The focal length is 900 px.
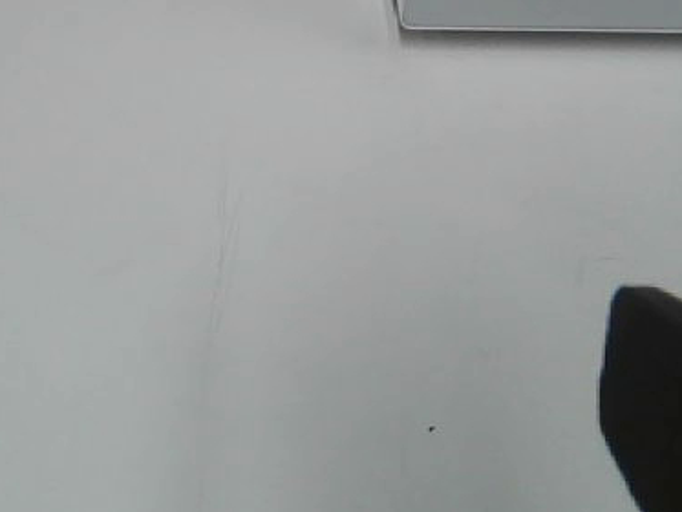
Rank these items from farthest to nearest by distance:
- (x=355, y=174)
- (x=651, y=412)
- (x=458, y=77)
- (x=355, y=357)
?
1. (x=458, y=77)
2. (x=355, y=174)
3. (x=355, y=357)
4. (x=651, y=412)

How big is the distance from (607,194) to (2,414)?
0.312m

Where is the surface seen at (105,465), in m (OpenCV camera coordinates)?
(-0.098, 0.087, 0.382)

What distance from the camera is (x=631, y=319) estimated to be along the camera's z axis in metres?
0.119

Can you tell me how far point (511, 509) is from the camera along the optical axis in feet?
1.256

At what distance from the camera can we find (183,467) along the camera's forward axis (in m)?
0.384

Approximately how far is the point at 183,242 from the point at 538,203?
0.182 m

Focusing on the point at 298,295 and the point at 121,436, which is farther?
the point at 298,295

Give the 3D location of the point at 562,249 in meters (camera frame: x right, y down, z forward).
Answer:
(0.107, -0.004, 0.459)

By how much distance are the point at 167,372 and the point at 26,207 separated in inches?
4.90

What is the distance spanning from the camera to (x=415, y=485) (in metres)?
0.386

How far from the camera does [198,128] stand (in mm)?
495

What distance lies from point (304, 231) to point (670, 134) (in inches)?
8.18

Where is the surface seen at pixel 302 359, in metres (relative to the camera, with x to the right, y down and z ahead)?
(-0.018, 0.046, 0.416)

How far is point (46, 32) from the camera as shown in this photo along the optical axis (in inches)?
21.18

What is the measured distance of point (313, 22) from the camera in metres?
0.551

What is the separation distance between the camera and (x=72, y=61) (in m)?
0.524

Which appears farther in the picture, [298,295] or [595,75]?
[595,75]

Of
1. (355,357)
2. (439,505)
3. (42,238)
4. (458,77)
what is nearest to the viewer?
(439,505)

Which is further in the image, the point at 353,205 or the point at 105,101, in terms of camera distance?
the point at 105,101

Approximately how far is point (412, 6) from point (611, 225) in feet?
0.539

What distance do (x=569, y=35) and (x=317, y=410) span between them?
0.289 m

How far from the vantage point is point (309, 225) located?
45.9 cm
